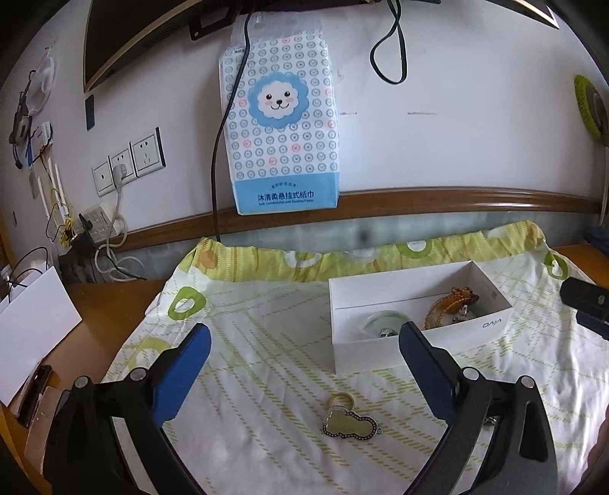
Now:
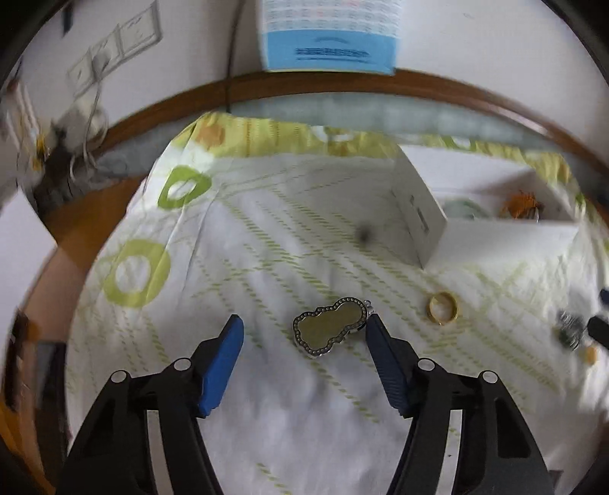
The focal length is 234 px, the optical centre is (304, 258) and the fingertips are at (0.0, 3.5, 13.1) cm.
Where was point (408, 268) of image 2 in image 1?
[323, 374]
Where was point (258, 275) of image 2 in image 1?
[224, 373]
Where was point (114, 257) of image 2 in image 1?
[136, 347]
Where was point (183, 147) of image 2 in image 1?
[187, 270]
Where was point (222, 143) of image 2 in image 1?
[216, 267]
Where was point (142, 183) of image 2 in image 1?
[157, 296]
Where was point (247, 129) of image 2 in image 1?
[234, 256]
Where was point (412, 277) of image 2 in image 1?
[325, 380]
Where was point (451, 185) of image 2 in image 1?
[375, 300]
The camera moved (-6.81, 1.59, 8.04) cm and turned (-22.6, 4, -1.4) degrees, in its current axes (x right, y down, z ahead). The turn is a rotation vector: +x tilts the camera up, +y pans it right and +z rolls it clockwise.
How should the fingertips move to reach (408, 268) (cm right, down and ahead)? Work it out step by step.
In image 1: (323, 374)
Lens distortion: small
Corrected for the turn = (323, 374) rotated by (22.6, -4, 1.4) degrees = (304, 273)
Disparity in x = 304 - 408 = -104 px
Pixels from centre = 304 - 304 = 0 px
Depth = (focal length × move right - pixels from centre × move ahead) / disparity = (234 × (-6.81) - 0 × 8.04) / (-104) = (-1593.54 - 0) / (-104) = -1593.54 / (-104) = 15.3 cm
Right of the camera ≈ 7.3 cm
Down from the camera ≈ 0.7 cm
Offset = (right, down, depth) - fingertips = (7.3, 0.7, 15.3) - (0.0, 3.5, 13.1) = (7.3, -2.8, 2.2) cm
Between the fingers? no
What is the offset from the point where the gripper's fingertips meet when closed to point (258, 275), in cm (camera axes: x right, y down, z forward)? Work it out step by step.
In image 1: (224, 373)
Lens distortion: too large to triangulate
Estimated depth ≈ 15.0 cm
Right of the camera = (x - centre x) × depth / focal length = (258 - 304) × 15.0 / 234 = -2.9 cm
Down from the camera = (y - centre y) × depth / focal length = (275 - 258) × 15.0 / 234 = 1.1 cm
Offset = (right, down, depth) - fingertips = (-2.9, 1.1, 15.0) - (0.0, 3.5, 13.1) = (-2.9, -2.4, 1.9) cm
Between the fingers? no
